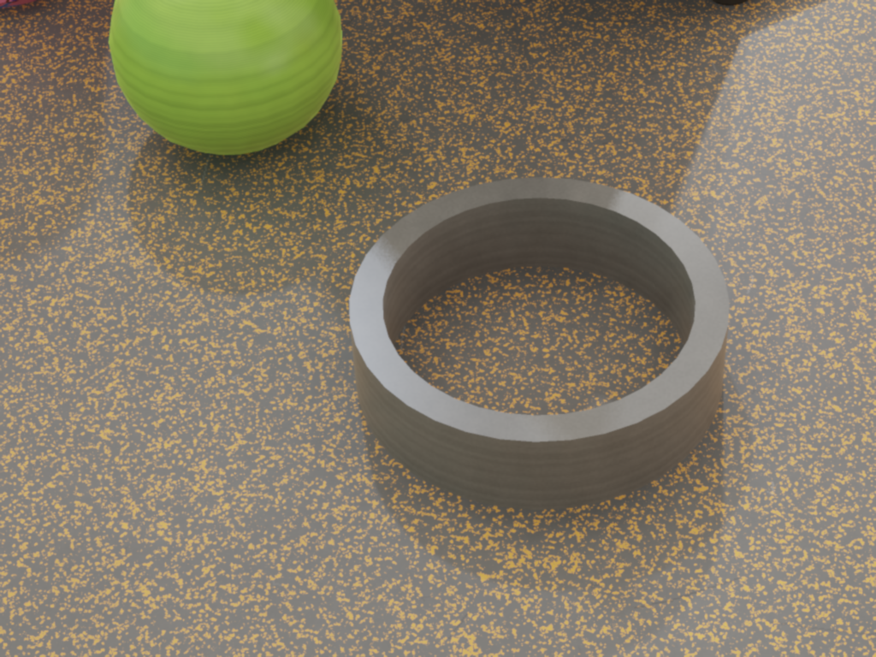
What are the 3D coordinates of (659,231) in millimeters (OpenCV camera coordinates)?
(56, -24, 493)

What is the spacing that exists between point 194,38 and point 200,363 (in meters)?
0.09

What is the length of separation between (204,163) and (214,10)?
5.5cm

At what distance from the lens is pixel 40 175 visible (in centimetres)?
55.6

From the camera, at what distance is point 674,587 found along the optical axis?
0.44 meters

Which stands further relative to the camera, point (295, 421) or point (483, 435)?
point (295, 421)

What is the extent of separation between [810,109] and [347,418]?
17.4cm

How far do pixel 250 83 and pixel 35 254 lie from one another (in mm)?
75

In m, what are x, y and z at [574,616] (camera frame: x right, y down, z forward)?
(0.031, 0.064, 0.439)

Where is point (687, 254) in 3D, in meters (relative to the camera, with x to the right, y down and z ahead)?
(0.062, -0.018, 0.487)

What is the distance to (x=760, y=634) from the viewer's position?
1.423 feet

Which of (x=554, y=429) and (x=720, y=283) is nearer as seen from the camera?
(x=554, y=429)

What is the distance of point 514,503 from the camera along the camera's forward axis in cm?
46.1

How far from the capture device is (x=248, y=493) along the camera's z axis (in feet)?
1.54

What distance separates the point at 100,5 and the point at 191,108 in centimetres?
10.6

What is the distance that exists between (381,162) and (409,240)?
65 mm

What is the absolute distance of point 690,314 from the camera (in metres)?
0.48

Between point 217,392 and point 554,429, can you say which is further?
point 217,392

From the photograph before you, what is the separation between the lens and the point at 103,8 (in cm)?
61.2

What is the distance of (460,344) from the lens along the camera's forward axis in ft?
1.65

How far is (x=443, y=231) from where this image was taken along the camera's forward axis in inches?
19.75
